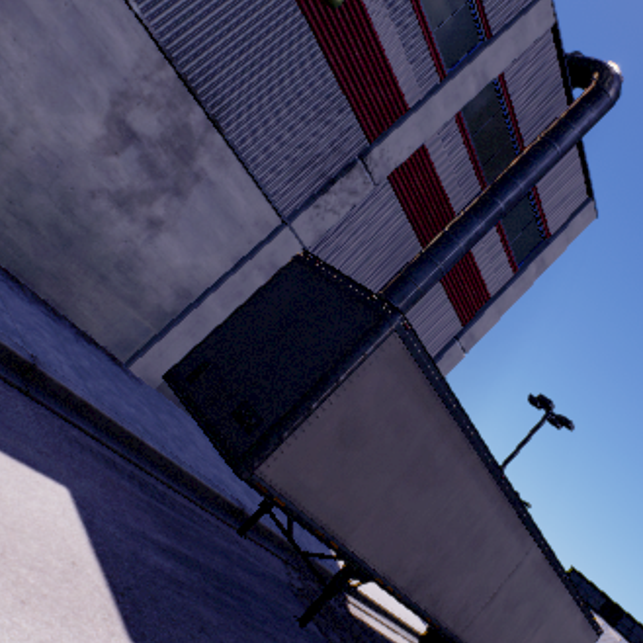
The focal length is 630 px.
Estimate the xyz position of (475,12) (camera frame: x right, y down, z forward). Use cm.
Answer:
(412, -816, 1579)

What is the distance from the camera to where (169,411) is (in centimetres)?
1454

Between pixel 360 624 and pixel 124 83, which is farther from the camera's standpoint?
pixel 360 624

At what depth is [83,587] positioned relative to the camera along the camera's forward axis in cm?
558

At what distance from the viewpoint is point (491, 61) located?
16.5m

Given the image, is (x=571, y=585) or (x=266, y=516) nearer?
(x=266, y=516)

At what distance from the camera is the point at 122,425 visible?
9925mm

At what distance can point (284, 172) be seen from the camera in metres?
14.9

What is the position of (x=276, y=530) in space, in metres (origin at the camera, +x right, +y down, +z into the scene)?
(-0.80, 4.19, 13.02)

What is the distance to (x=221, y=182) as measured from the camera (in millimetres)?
14204

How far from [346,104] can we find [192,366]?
8433 millimetres

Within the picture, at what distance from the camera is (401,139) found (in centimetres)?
1603

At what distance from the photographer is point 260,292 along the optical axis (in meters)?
9.84

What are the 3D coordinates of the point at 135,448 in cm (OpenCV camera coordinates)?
(-278, 194, 1024)

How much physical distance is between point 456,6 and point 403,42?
77.6 inches

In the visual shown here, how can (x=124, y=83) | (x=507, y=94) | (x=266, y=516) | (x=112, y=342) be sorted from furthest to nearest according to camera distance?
(x=507, y=94)
(x=112, y=342)
(x=266, y=516)
(x=124, y=83)

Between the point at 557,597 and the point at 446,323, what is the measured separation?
892 centimetres

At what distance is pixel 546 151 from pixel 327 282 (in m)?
10.9

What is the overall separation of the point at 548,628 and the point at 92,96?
1574cm

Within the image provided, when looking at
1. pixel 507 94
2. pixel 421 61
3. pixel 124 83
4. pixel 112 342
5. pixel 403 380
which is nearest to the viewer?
pixel 403 380

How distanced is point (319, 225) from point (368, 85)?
3.64m

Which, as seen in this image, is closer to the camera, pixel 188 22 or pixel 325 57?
pixel 188 22

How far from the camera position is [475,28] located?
53.0 feet
